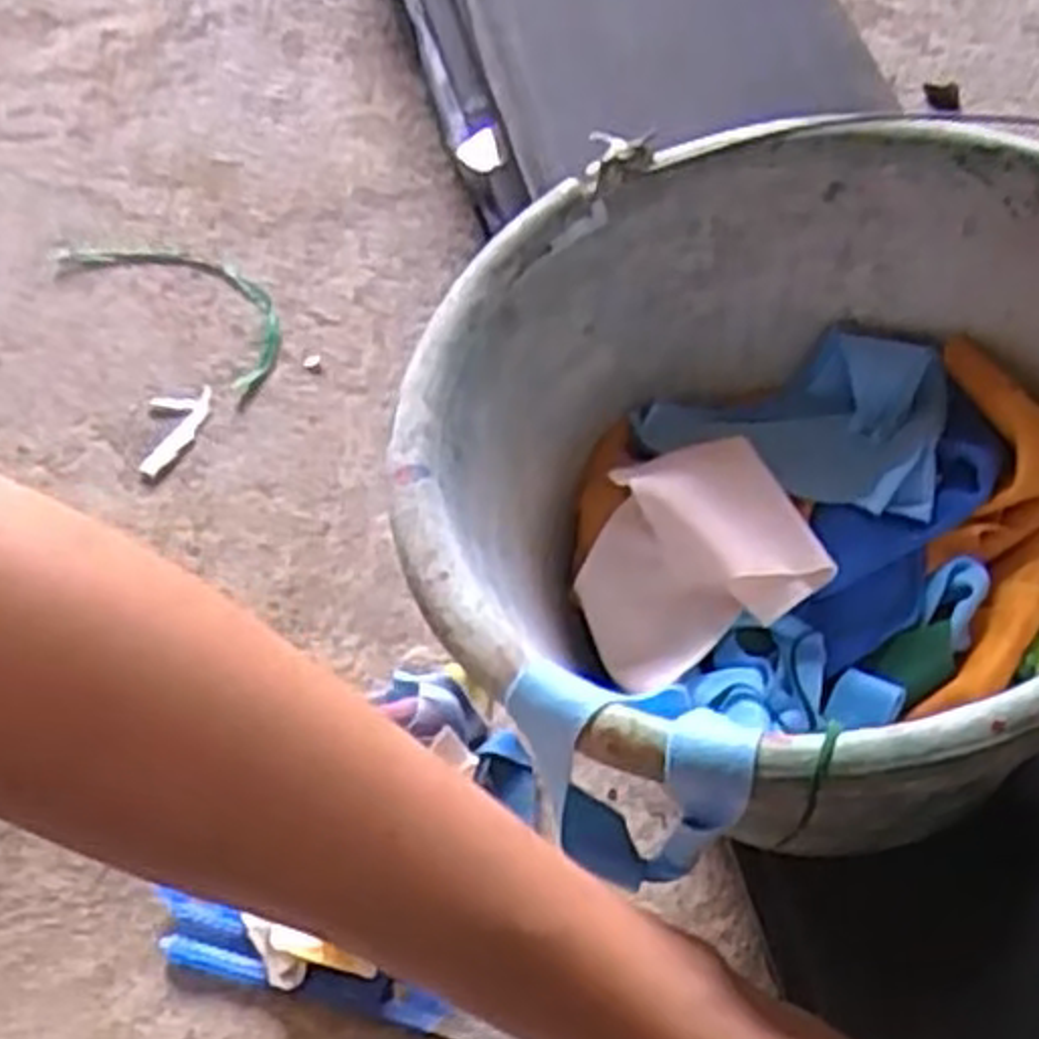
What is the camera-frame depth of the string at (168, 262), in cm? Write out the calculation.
Edges: (60, 250), (255, 398)
Physical size across the view: about 13.6 cm
Apparent size = sqrt((255 - 60)^2 + (398 - 250)^2) = 245 px
Focal length: about 1290 px
Depth = focal length * physical size / apparent size = 1290 * 13.6 / 245 = 71.6 cm
